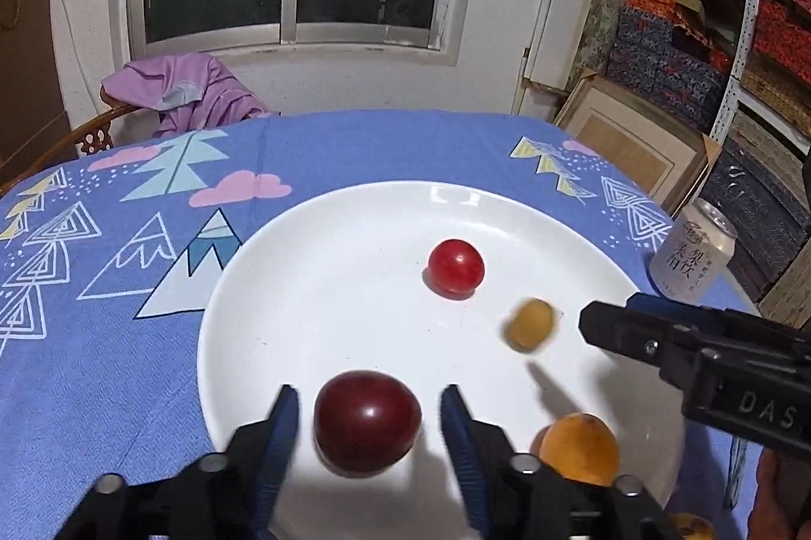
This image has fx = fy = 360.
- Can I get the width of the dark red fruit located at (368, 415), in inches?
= 1.5
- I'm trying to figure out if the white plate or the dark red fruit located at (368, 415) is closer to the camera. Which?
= dark red fruit
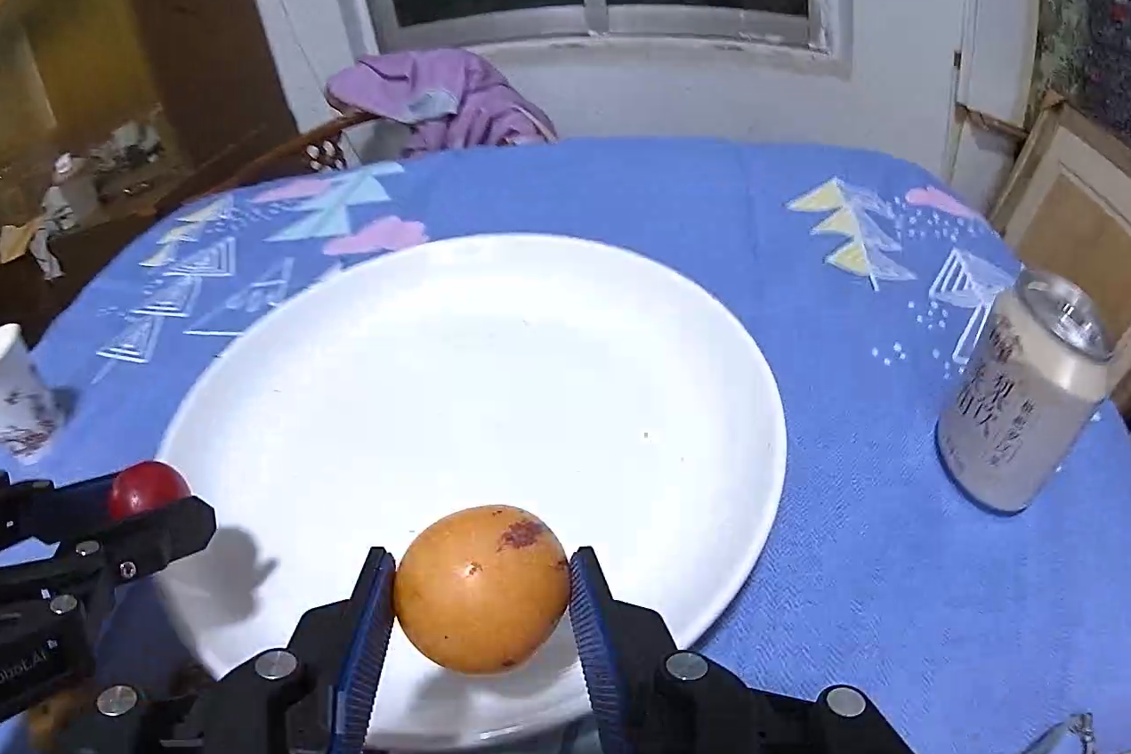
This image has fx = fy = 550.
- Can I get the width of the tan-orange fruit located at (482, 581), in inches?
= 1.5
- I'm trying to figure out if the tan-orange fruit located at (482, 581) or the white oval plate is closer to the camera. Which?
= tan-orange fruit
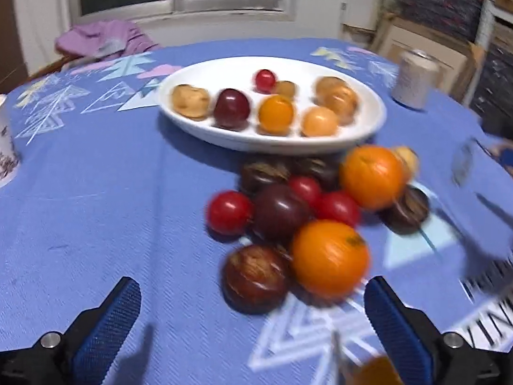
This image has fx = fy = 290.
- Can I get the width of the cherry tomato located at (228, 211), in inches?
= 1.1
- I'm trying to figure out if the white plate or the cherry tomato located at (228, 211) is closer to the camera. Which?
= cherry tomato
